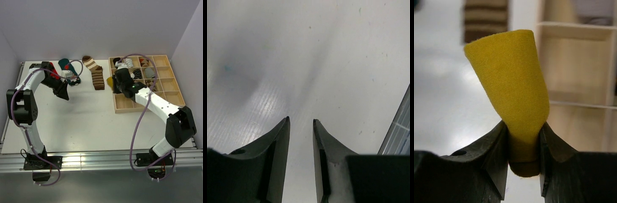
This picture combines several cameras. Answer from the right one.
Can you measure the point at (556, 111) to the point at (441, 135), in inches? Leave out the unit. 8.1
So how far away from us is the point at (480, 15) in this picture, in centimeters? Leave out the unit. 30.0
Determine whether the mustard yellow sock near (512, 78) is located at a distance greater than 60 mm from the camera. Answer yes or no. yes
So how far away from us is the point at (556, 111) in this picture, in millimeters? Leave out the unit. 286
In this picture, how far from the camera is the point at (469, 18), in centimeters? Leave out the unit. 30.6
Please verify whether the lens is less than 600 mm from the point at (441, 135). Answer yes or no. yes
